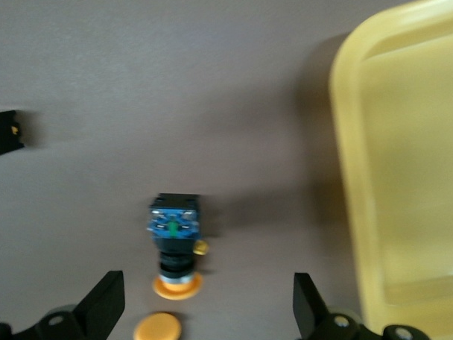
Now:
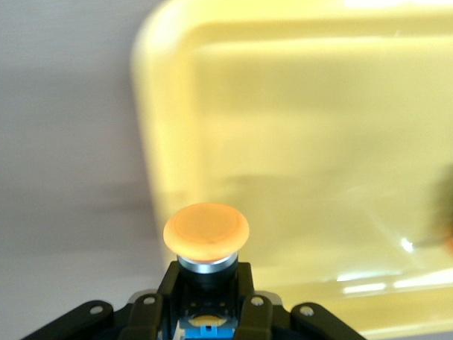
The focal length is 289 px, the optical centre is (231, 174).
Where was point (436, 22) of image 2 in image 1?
out of view
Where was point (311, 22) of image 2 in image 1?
[452, 19]
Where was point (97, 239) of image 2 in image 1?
[270, 244]
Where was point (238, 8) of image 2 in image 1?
[393, 24]
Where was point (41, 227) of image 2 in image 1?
[225, 238]
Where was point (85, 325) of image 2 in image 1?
on the gripper
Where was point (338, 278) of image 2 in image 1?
out of view
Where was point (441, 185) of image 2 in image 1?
out of view
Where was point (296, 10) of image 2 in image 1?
[440, 12]
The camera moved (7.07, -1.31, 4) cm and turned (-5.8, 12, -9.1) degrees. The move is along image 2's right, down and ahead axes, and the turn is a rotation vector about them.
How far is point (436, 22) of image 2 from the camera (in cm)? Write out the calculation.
In image 1: out of view, so can't triangulate
Depth ≈ 16.8 cm
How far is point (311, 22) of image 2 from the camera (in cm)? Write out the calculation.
In image 1: (452, 19)
Lens distortion: small
Without the rotation = (452, 19) rotated by (5.8, -12, 9.1) degrees = (398, 33)
Shift in x = 398 − 311 = 87 px
Pixels from centre = 398 − 231 = 167 px
Depth = (focal length × move right − pixels from centre × move ahead) ÷ shift = (289 × 7.07 − 167 × 4) ÷ 87 = (2043.23 − 668) ÷ 87 = 1375.23 ÷ 87 = 15.8 cm
